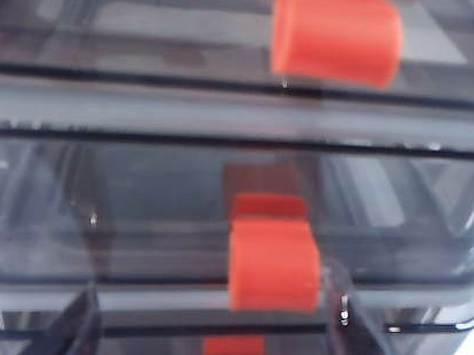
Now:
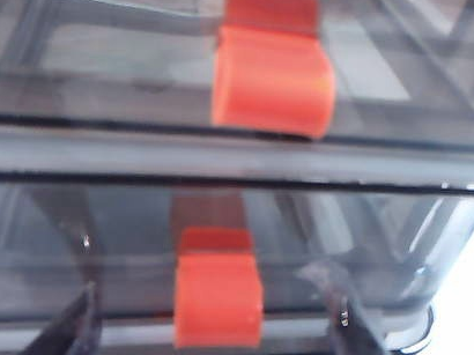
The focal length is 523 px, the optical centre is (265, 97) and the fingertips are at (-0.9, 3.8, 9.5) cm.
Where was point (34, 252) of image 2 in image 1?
[89, 217]
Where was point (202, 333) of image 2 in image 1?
[259, 297]
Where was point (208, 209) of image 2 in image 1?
[262, 177]
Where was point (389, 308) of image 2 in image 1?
[444, 283]
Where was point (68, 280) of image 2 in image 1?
[123, 242]
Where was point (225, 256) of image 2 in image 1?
[280, 222]
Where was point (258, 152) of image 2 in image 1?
[315, 112]
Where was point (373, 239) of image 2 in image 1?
[427, 213]
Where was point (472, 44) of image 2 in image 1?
out of view
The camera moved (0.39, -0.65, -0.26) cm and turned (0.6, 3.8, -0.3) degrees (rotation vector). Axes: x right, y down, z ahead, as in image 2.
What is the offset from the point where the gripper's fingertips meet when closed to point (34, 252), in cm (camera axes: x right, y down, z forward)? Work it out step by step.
Match in image 1: (89, 217)
Lens distortion: small
With the camera's turn undone = (89, 217) rotated by (-0.6, -3.8, 0.3) degrees = (48, 225)
Shift in y = 225 - 252 = -27 px
Pixels from centre = 225 - 97 = 128 px
Depth = (focal length · move down - pixels from centre · move ahead) / shift = (523 · (-0.65) - 128 · (-0.26)) / (-27) = (-339.95 - (-33.28)) / (-27) = -306.67 / (-27) = 11.4 cm
Right of the camera = (x - centre x) · depth / focal length = (34 - 265) · 11.4 / 523 = -5.0 cm
Down from the camera = (y - centre y) · depth / focal length = (252 - 97) · 11.4 / 523 = 3.4 cm
Offset = (right, down, depth) - fingertips = (-5.0, 3.4, 11.4) - (-0.9, 3.8, 9.5) = (-4.1, -0.4, 1.9) cm
If I closed now, would that point be between the fingertips? no
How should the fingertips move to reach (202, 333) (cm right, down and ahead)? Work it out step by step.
Match in image 1: (259, 297)
Lens distortion: small
With the camera's turn undone = (259, 297) rotated by (-0.6, -3.8, 0.3) degrees = (223, 304)
Shift in y = 304 - 333 = -29 px
Pixels from centre = 304 - 97 = 207 px
Depth = (focal length · move down - pixels from centre · move ahead) / shift = (523 · (-0.65) - 207 · (-0.26)) / (-29) = (-339.95 - (-53.82)) / (-29) = -286.13 / (-29) = 9.9 cm
Right of the camera = (x - centre x) · depth / focal length = (202 - 265) · 9.9 / 523 = -1.2 cm
Down from the camera = (y - centre y) · depth / focal length = (333 - 97) · 9.9 / 523 = 4.5 cm
Offset = (right, down, depth) - fingertips = (-1.2, 4.5, 9.9) - (-0.9, 3.8, 9.5) = (-0.3, 0.7, 0.4) cm
If I closed now, would that point be between the fingertips? yes
